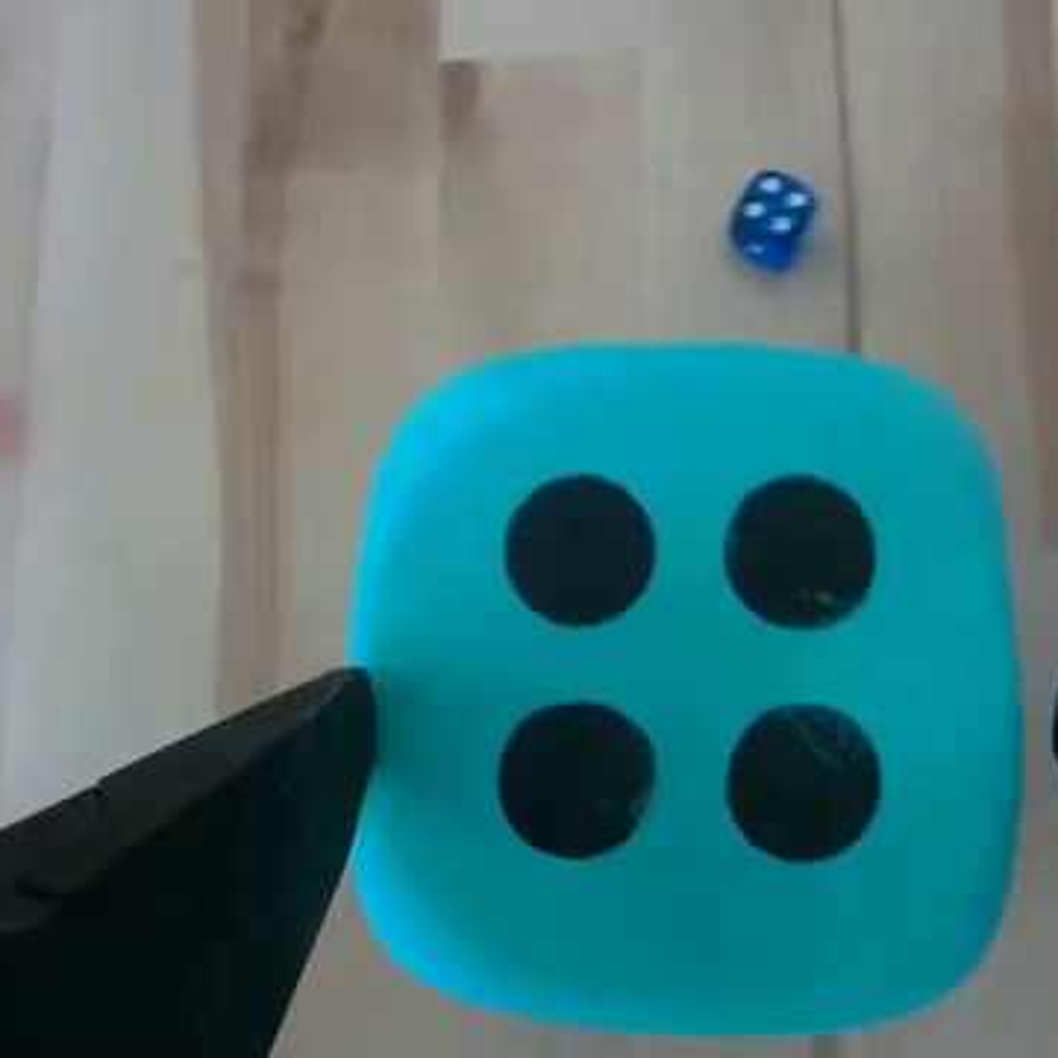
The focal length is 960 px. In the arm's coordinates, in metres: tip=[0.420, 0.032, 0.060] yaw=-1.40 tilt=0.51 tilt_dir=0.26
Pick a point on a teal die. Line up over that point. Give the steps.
Teal die: at (689, 656)
Where the gripper would land: (722, 703)
Offset right in the picture ≈ -0.003 m
Offset up in the picture ≈ 0.006 m
Picture right, in the arm's axes = (cos(yaw), sin(yaw)) = (cos(-1.40), sin(-1.40)) = (0.170, -0.985)
Picture up, in the arm's axes = (-sin(yaw), cos(yaw)) = (0.985, 0.170)
Move = offset right × picture right + offset up × picture up = -0.003 × (0.170, -0.985) + 0.006 × (0.985, 0.170) = (0.005, 0.004) m
New position = tip + move = (0.420, 0.032) + (0.005, 0.004) = (0.425, 0.036) m
Length of the move = √(0.005² + 0.004²) = 0.006 m
Lined up before the move (within 0.02 m)? 0.006 < 0.02, so yes
